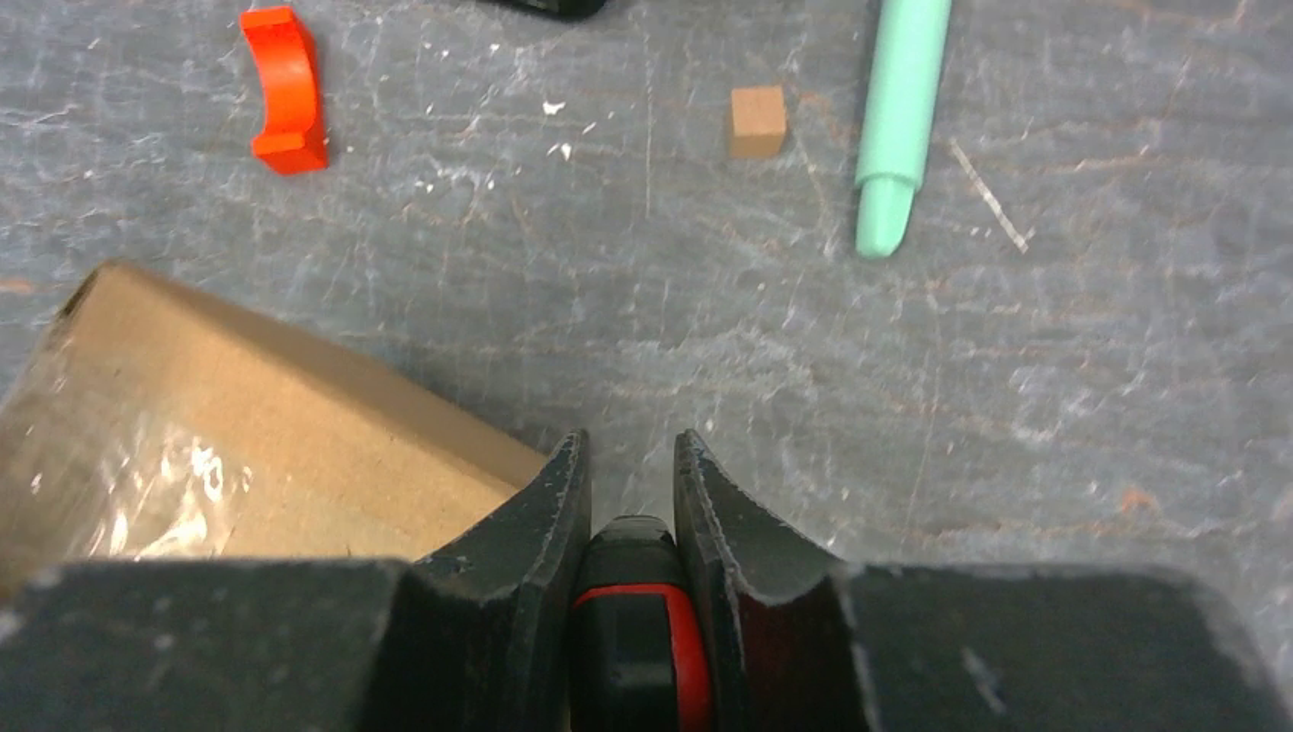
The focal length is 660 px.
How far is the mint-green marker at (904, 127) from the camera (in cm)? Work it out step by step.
Physical span ≈ 3.1 cm
Opposite edges: (864, 122), (931, 132)
Span in the image = √((931 - 864)² + (132 - 122)²) = 68 px
Distance = focal length × physical span / span in the image = 660 × 3.1 / 68 = 30.1 cm
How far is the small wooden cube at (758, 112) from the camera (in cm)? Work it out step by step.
Physical span ≈ 3.3 cm
Opposite edges: (758, 87), (758, 157)
Span in the image = 157 - 87 = 70 px
Distance = focal length × physical span / span in the image = 660 × 3.3 / 70 = 31.1 cm
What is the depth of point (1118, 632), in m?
0.032
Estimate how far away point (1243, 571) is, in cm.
31.7
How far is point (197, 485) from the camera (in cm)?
13.9
